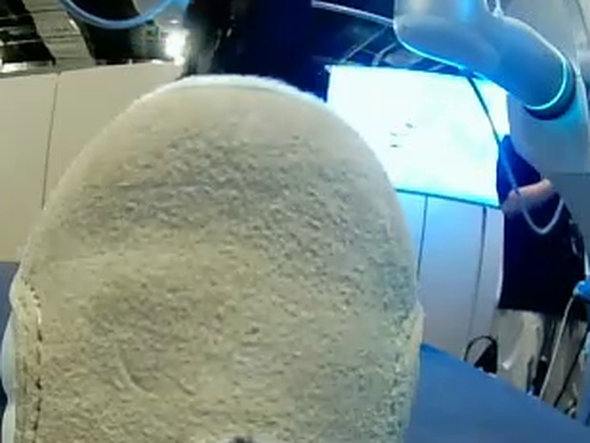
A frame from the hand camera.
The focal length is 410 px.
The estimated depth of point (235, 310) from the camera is 6.5 centimeters.
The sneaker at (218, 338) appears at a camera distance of 6.2 centimeters.
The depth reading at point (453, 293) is 255.6 centimeters.
